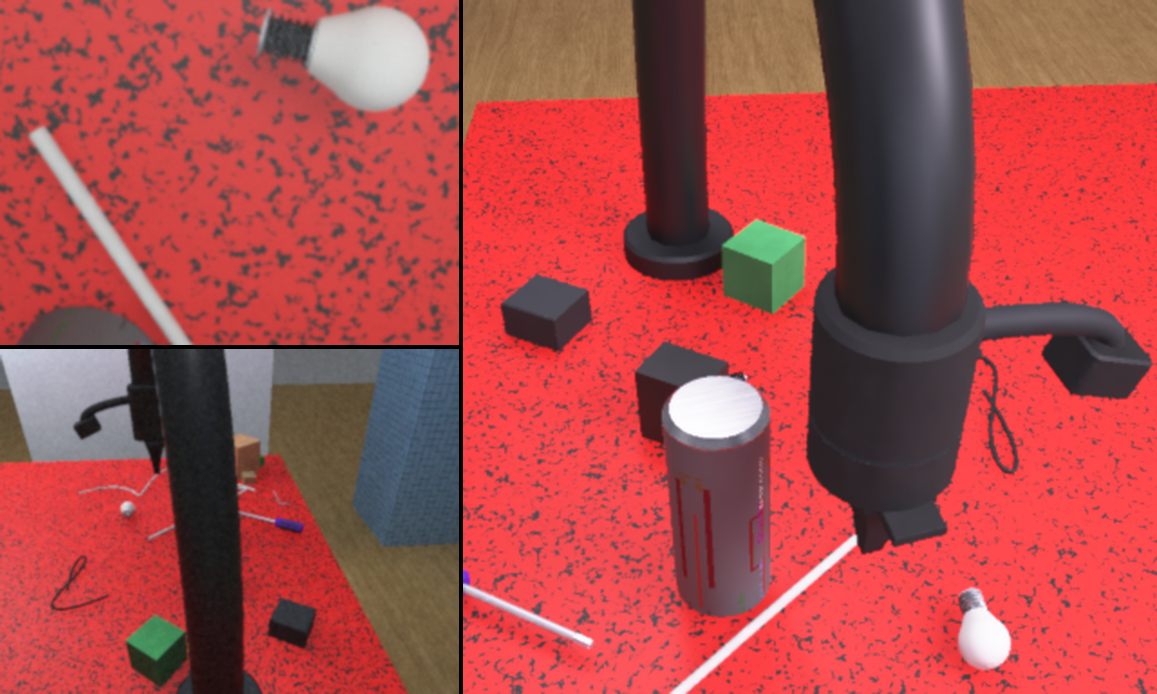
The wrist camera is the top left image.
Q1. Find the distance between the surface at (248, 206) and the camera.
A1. 190 millimetres

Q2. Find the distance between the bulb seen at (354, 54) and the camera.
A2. 142 millimetres

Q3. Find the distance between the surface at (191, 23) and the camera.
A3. 169 millimetres

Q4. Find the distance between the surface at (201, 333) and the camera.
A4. 213 millimetres

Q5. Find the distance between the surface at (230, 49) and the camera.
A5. 170 millimetres

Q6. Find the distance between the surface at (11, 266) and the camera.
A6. 211 millimetres

